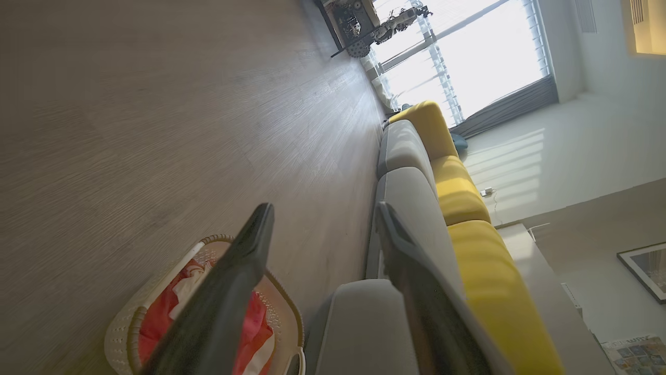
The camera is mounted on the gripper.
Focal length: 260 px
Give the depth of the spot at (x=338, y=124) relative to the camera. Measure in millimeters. 1703 mm from the camera.
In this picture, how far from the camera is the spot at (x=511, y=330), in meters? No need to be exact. Maybe 1.15 m.
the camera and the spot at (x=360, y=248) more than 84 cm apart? yes
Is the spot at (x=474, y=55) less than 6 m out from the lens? yes
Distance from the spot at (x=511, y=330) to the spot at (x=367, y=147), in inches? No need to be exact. My estimate is 58 in.
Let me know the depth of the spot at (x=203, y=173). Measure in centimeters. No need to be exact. About 63 cm from the camera.
